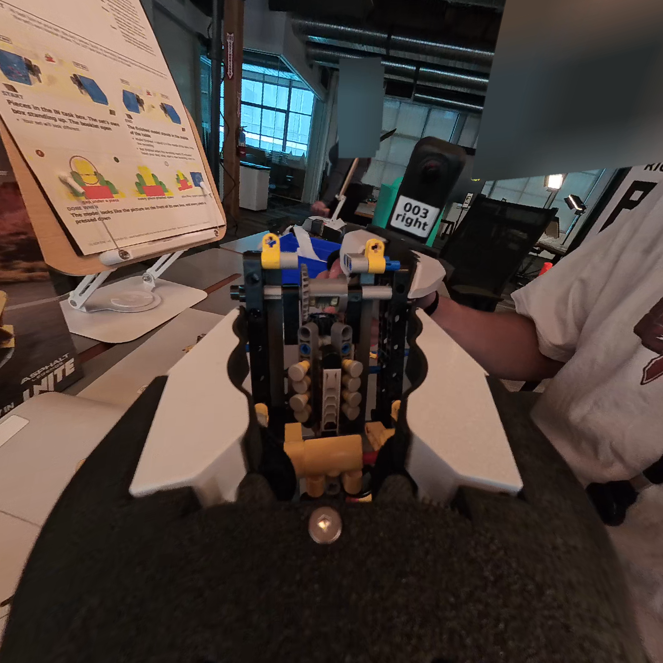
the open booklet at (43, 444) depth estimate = 9.4 inches
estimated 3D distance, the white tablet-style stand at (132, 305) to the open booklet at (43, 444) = 11.6 inches
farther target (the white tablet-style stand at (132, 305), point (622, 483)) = the white tablet-style stand at (132, 305)
